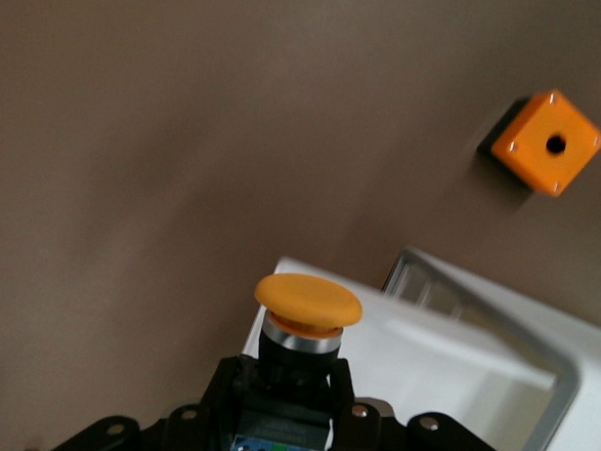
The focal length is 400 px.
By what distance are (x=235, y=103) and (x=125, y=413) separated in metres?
0.404

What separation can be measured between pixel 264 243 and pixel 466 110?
0.273 m

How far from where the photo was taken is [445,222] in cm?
46.4

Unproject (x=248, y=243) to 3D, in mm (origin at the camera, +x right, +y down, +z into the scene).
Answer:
(-60, 21, 461)

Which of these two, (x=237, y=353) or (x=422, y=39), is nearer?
(x=422, y=39)

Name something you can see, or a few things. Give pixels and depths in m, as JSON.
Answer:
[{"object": "cube", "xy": [549, 141], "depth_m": 0.394}]

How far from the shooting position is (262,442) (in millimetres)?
136

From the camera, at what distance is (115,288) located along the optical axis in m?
0.465

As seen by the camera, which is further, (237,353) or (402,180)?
(237,353)

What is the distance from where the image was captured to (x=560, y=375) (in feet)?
0.811

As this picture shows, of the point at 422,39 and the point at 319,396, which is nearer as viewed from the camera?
the point at 319,396

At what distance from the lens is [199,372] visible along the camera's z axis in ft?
1.612

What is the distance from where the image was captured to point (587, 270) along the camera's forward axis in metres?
0.485

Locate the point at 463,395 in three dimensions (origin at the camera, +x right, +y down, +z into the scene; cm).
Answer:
(11.7, 12.2, 27.8)

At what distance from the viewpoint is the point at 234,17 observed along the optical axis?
0.413m

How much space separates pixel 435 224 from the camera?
46.5 cm

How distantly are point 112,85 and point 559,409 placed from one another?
481 mm

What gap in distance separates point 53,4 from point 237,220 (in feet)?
0.926
